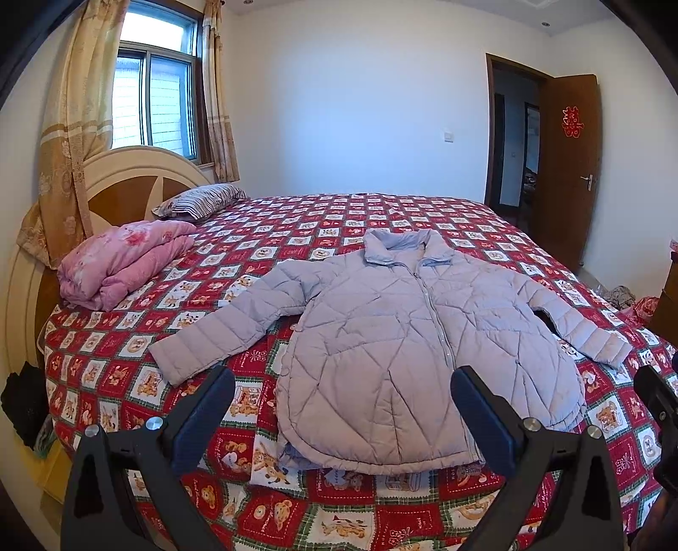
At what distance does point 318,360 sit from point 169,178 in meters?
1.580

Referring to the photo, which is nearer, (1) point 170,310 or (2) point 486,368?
(2) point 486,368

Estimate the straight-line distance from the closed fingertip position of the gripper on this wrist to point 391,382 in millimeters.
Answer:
229

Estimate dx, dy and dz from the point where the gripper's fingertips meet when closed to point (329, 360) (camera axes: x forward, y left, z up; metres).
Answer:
(0.246, 0.018, -0.066)

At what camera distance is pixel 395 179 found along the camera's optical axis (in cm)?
226.1

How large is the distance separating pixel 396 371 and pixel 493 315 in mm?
217

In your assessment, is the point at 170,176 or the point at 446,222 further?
the point at 170,176

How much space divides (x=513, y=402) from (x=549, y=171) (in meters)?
2.962

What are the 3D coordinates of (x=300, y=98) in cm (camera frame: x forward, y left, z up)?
(187.4, 37.3, 175.2)

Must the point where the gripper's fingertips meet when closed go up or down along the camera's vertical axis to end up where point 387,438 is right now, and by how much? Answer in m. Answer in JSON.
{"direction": "down", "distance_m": 0.141}

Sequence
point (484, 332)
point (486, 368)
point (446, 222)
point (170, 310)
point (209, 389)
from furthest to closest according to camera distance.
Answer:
1. point (446, 222)
2. point (170, 310)
3. point (484, 332)
4. point (486, 368)
5. point (209, 389)

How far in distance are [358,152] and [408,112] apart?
0.622 metres

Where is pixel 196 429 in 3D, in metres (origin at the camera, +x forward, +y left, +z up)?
(0.069, 0.049, -0.047)

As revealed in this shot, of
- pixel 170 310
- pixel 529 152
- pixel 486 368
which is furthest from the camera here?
pixel 529 152

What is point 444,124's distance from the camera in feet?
6.332

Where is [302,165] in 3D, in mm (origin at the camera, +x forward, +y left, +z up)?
(2219, 364, 1187)

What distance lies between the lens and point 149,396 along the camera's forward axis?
32.8 cm

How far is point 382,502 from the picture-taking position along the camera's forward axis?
0.242 metres

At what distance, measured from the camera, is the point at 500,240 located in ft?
2.852

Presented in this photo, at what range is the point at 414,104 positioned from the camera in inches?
73.28

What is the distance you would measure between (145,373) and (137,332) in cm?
15.6

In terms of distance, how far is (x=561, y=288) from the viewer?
22.21 inches

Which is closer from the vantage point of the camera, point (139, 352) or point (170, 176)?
point (139, 352)

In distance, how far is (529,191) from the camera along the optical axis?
3.358m

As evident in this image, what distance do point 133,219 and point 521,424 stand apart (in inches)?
62.06

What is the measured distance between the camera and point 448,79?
166.9cm

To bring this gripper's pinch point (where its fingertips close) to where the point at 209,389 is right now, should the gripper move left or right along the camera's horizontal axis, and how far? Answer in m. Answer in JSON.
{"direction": "left", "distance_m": 0.051}
